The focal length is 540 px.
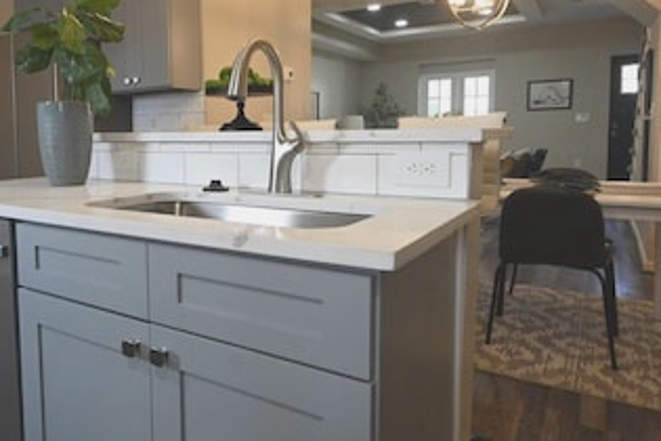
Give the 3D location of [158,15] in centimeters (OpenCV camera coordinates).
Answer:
(-100, -119, 288)

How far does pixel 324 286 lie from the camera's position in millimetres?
920

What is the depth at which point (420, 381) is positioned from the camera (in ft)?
3.81

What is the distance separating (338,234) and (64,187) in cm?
113

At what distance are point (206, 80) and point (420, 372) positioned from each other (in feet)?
8.58

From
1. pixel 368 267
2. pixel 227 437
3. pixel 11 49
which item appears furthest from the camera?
pixel 11 49

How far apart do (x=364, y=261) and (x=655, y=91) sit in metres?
4.33

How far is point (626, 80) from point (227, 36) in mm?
6885

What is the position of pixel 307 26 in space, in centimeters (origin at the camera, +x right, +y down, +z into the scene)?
(-22, -165, 451)

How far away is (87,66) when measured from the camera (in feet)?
5.24

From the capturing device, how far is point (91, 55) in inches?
63.1

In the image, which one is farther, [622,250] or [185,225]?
[622,250]

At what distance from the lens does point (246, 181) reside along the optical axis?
1.70 metres

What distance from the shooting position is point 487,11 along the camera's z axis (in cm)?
387

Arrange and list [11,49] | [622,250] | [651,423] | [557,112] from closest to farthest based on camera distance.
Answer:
[651,423] < [11,49] < [622,250] < [557,112]

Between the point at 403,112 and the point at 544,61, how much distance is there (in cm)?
215

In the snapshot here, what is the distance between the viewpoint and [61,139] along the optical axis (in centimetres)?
165

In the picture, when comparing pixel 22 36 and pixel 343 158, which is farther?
pixel 22 36

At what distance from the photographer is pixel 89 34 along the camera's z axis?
5.30ft

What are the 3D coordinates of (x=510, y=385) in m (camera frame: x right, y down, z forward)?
(0.69, 0.67, 2.56)

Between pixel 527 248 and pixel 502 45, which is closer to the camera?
pixel 527 248

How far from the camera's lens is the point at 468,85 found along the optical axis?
9309 mm

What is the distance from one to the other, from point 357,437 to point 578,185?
7.70 feet
